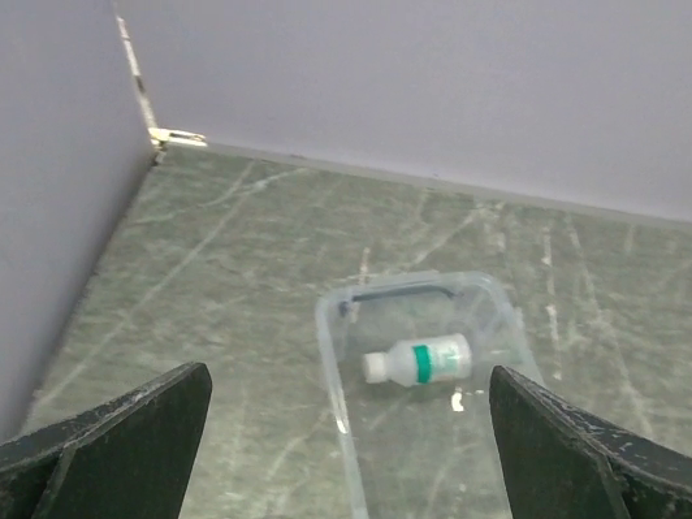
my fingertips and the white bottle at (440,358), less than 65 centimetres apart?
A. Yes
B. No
A.
